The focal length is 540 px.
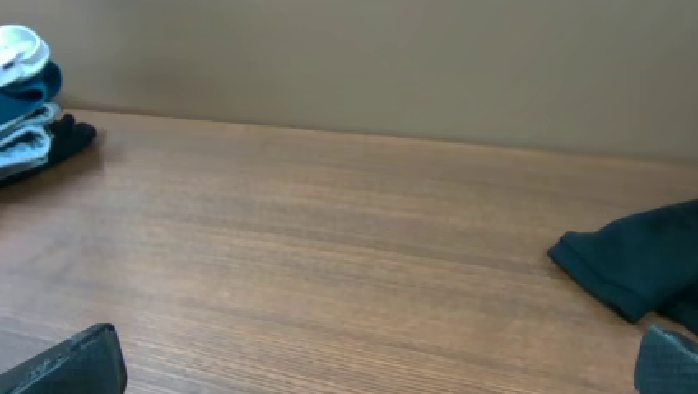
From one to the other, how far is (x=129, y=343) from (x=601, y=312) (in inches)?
12.65

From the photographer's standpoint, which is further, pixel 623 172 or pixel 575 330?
pixel 623 172

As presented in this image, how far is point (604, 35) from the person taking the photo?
1.700 ft

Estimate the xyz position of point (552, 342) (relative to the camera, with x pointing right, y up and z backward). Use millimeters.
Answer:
(133, -94, -346)

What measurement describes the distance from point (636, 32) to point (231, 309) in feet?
1.512

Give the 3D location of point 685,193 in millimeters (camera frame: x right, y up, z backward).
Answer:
(330, 3, -498)

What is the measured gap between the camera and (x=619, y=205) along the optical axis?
486mm

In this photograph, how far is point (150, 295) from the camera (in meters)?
0.413

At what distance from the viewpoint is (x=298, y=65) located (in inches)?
25.48

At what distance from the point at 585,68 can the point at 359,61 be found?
25.2 centimetres

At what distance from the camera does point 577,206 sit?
48.7 centimetres

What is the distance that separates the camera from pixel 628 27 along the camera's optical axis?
50.7 centimetres

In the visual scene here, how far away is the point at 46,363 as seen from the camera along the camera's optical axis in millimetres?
80

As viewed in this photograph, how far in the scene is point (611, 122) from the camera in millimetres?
561

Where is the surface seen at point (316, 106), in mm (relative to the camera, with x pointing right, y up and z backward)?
(-39, 114, -668)

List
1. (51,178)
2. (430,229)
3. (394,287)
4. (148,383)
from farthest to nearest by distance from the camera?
(51,178) → (430,229) → (394,287) → (148,383)

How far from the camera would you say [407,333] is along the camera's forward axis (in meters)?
0.363

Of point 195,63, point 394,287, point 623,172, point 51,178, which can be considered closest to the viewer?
point 394,287

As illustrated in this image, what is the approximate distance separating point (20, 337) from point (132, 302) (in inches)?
2.76

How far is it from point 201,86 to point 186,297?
1.248ft

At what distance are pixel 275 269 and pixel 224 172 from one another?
0.627 ft

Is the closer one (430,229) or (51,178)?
(430,229)

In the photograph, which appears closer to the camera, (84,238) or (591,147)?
(84,238)
